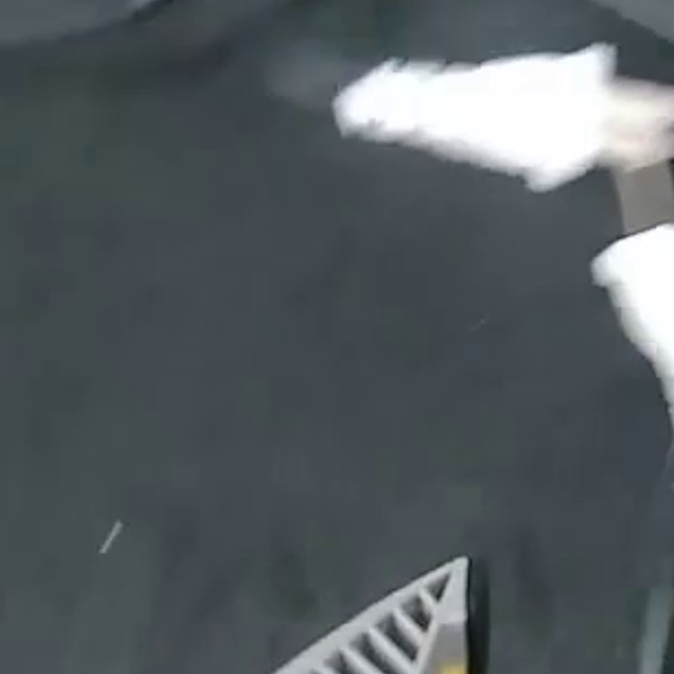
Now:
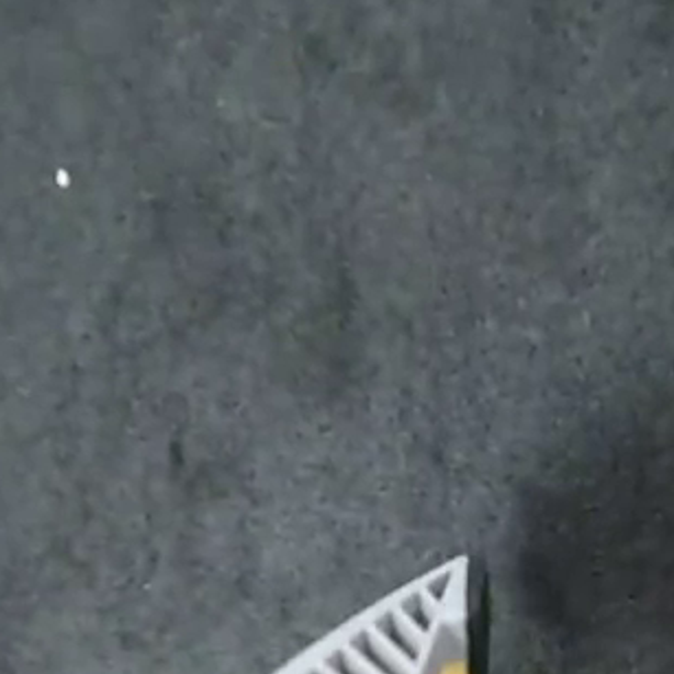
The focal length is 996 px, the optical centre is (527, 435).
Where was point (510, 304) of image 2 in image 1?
[418, 499]
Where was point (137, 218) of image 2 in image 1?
[186, 510]
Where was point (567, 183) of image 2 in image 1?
[430, 419]
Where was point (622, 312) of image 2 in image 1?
[484, 486]
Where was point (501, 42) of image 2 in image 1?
[369, 351]
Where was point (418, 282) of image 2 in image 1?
[360, 501]
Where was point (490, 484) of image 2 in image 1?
hidden
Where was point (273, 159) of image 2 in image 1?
[257, 453]
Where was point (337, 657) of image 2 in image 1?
on the gripper
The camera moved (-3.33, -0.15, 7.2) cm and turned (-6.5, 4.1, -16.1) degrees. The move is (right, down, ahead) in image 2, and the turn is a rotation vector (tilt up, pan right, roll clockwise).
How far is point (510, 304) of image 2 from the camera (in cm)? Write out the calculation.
In image 1: (418, 499)
Lens distortion: small
Corrected for the turn = (418, 499) rotated by (6.5, -4.1, 16.1) degrees = (348, 344)
Disparity in x = 348 - 510 = -162 px
Pixels from centre = 348 - 527 = -179 px
Depth = (focal length * move right - pixels from centre * move ahead) / disparity = (996 * (-3.33) - (-179) * 7.2) / (-162) = (-3316.68 - (-1288.8)) / (-162) = -2027.88 / (-162) = 12.5 cm
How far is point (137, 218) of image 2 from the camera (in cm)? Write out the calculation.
In image 1: (186, 510)
Lens distortion: small
Corrected for the turn = (186, 510) rotated by (6.5, -4.1, 16.1) degrees = (112, 288)
Disparity in y = 288 - 218 = 70 px
Pixels from centre = 288 - 435 = -147 px
Depth = (focal length * move down - pixels from centre * move ahead) / disparity = (996 * (-0.15) - (-147) * 7.2) / 70 = (-149.4 - (-1058.4)) / 70 = 909 / 70 = 13.0 cm
